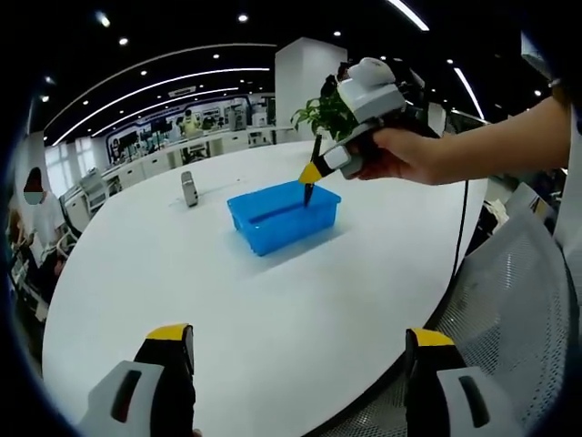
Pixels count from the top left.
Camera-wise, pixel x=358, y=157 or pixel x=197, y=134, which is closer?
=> pixel x=358, y=157
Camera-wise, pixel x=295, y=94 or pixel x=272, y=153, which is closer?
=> pixel x=272, y=153
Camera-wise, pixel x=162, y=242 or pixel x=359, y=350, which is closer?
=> pixel x=359, y=350
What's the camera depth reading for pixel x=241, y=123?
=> 265.5 centimetres
